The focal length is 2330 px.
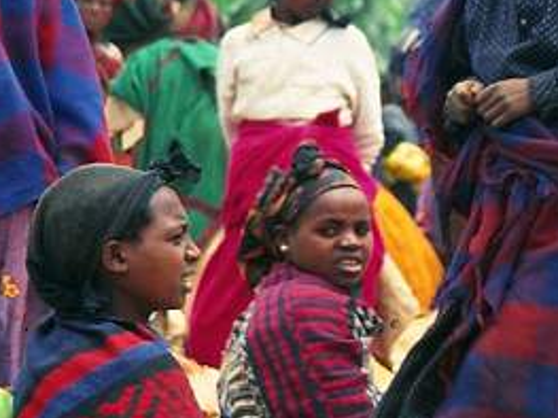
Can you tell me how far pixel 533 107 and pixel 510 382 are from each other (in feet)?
2.38

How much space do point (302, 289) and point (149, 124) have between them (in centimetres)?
623

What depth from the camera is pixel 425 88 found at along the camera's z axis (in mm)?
6568

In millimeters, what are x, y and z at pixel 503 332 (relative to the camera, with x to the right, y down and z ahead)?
(588, 322, 6092)

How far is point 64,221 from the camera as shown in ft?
15.0

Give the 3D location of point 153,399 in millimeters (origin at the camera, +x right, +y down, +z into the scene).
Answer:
(-239, 364, 4436)

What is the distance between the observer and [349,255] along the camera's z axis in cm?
660

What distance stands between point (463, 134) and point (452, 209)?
0.21 meters

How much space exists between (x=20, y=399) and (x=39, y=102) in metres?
1.70

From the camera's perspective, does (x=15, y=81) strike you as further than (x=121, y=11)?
No

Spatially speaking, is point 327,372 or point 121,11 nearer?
point 327,372

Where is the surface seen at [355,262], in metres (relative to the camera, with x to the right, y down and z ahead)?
(0.22, 0.15, 6.60)

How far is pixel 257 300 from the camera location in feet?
21.6

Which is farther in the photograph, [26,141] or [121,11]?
[121,11]

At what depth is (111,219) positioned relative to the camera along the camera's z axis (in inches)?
180

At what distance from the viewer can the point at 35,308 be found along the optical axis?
5.92 m

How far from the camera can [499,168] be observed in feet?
20.4

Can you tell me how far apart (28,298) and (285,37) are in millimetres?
4639

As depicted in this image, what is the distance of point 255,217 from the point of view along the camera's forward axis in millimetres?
6824

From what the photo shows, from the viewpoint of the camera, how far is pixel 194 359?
9.50m

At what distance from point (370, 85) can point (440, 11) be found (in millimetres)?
3793
